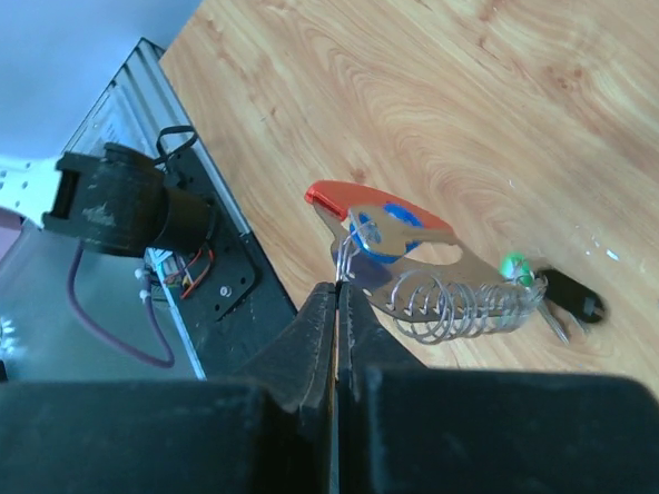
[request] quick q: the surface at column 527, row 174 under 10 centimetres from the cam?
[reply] no
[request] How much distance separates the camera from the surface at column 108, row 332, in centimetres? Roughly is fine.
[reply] The camera is 57 centimetres from the surface at column 108, row 332.
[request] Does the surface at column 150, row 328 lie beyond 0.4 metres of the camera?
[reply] yes
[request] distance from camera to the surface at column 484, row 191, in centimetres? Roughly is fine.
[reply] 34 centimetres, roughly.
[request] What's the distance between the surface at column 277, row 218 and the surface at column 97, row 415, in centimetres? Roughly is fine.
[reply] That's roughly 42 centimetres.
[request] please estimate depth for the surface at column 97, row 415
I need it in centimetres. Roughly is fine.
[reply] About 3 centimetres.
